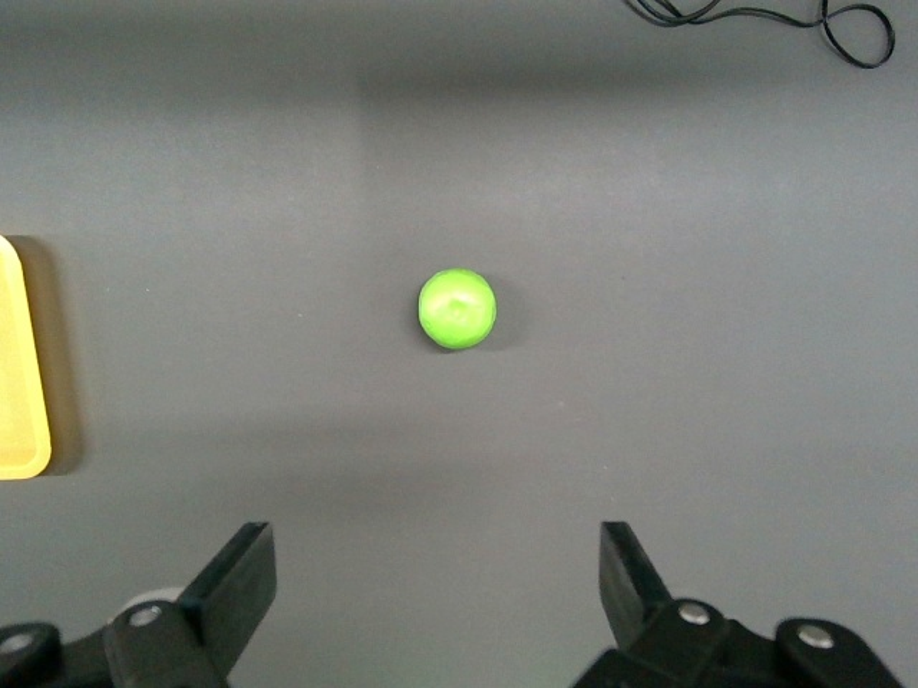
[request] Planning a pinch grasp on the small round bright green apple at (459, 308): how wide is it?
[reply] 7.5 centimetres
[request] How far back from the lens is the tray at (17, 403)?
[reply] 60.6 centimetres
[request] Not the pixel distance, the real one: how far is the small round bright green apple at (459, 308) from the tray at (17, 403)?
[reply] 50.5 centimetres
